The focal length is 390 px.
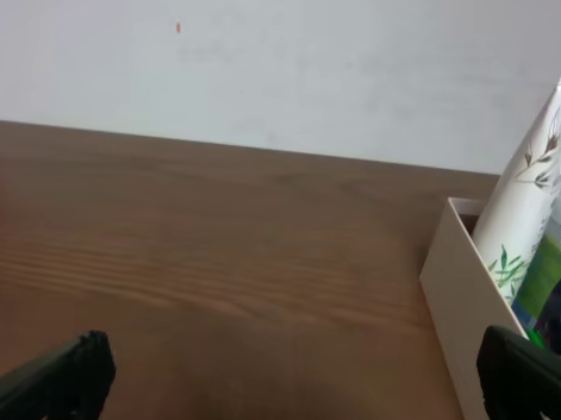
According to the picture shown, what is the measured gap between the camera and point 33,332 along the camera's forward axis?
0.955 feet

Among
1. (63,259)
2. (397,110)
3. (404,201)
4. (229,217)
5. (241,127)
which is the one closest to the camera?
(63,259)

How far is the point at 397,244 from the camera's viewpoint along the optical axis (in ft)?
1.395

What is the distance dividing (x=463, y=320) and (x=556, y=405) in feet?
0.734

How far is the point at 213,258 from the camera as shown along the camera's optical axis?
1.247 ft

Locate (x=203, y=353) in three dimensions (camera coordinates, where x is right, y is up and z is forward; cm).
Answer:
(-5.7, -10.7, 28.6)

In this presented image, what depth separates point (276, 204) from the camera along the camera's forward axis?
480 millimetres

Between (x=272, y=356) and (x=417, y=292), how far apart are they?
0.512 feet

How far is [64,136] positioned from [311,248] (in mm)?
452

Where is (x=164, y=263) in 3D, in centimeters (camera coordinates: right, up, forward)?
(-11.0, -5.1, 37.0)

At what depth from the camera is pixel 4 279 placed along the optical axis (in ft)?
1.103

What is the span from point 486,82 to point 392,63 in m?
0.137

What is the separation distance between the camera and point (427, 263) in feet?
1.186

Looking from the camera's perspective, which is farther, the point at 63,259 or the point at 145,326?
the point at 63,259

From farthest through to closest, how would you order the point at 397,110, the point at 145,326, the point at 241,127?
1. the point at 241,127
2. the point at 397,110
3. the point at 145,326

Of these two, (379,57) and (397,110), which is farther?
(397,110)

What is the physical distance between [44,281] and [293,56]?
41.7 centimetres

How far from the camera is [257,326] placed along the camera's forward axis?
312 millimetres

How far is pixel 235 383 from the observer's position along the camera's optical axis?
267mm

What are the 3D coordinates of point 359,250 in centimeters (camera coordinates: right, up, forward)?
(8.4, -4.3, 41.1)

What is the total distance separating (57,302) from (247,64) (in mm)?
400

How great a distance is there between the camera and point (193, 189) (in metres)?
0.494

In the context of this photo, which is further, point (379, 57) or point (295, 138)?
point (295, 138)
